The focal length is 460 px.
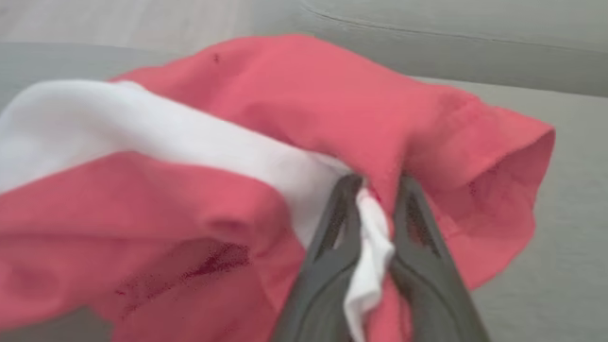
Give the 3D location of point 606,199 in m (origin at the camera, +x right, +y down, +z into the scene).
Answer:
(0.185, 0.018, 0.260)

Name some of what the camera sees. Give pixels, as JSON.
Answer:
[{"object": "red garment", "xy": [300, 91]}]

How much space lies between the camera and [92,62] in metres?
0.34

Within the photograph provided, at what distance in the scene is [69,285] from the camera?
159mm

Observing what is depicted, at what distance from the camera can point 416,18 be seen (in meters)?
0.46

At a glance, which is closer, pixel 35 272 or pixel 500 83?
pixel 35 272

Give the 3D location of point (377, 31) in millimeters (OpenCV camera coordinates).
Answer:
(75, -142, 461)

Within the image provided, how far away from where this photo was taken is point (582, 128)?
31.2cm

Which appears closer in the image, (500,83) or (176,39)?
(500,83)

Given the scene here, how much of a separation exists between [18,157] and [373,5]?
15.41 inches

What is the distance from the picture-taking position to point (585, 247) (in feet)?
0.77

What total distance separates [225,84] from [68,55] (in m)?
0.24

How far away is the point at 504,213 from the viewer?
0.446 ft

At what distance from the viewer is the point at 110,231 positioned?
14.5cm

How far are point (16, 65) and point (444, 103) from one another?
12.63 inches

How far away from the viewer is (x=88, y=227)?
145 mm
